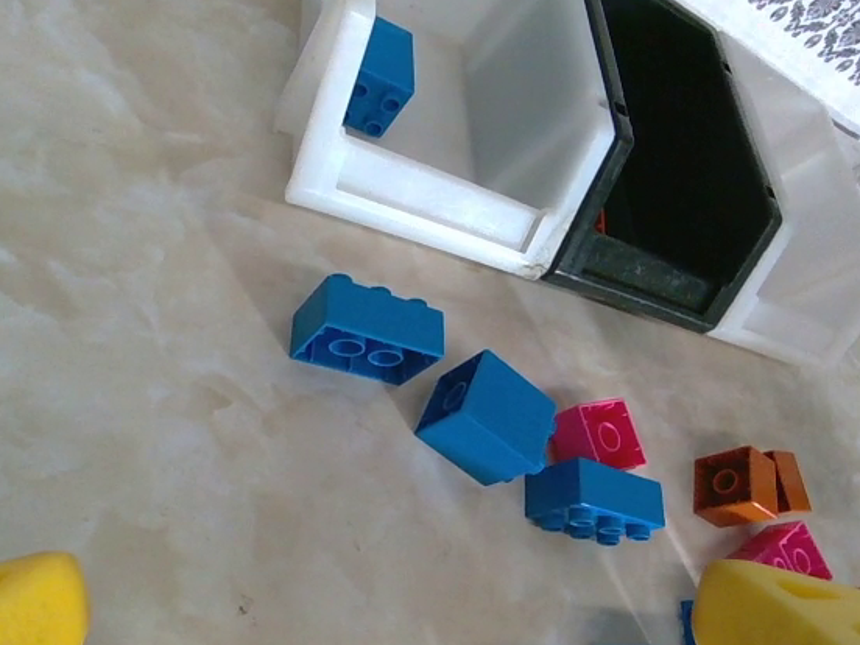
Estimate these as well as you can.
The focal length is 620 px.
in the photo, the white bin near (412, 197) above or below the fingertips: Above.
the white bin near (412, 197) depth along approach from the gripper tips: 6.8 inches.
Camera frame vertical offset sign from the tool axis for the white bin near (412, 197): Up.
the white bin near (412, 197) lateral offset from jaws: 0.3 inches right.
